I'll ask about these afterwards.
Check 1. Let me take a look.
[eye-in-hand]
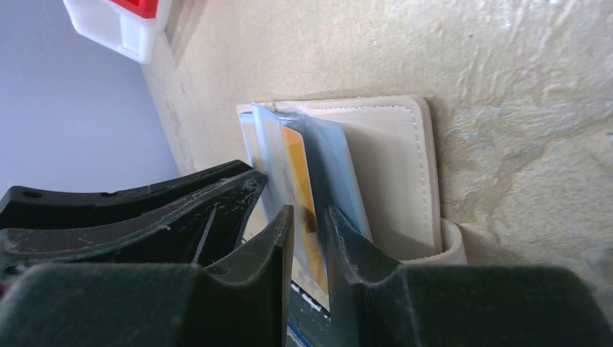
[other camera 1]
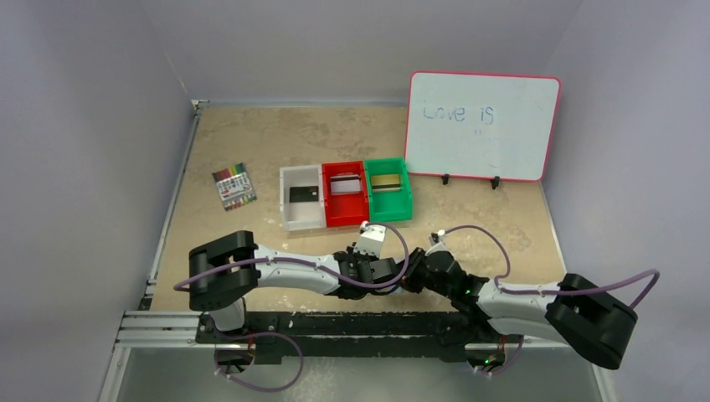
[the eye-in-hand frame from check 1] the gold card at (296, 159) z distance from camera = 14.1 centimetres
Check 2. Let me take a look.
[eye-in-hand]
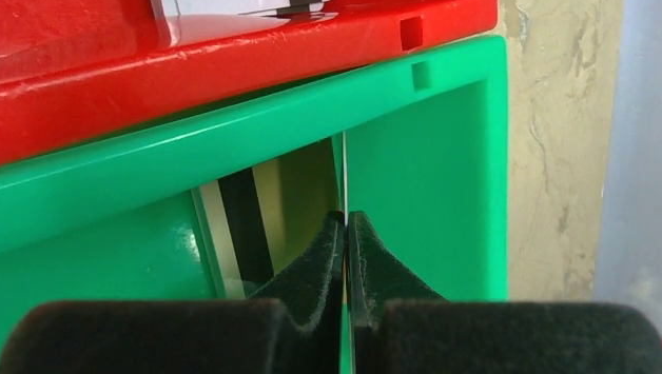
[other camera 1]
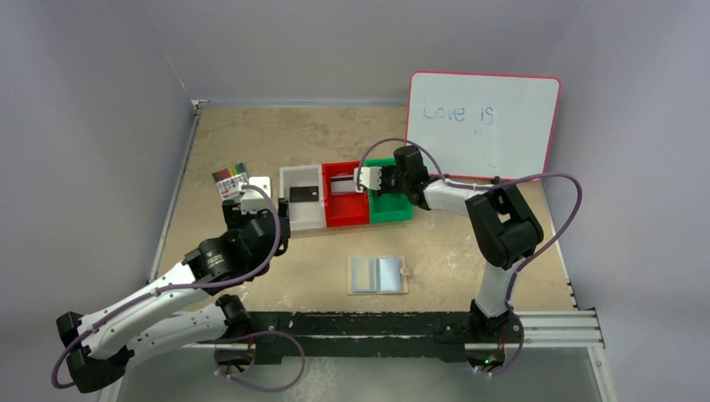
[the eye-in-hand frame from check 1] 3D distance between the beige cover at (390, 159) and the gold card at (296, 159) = 4.7 centimetres
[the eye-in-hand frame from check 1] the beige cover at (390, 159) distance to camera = 11.0 centimetres
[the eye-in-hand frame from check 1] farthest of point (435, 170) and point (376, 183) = point (376, 183)
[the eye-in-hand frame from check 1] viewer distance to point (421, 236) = 10.8 centimetres
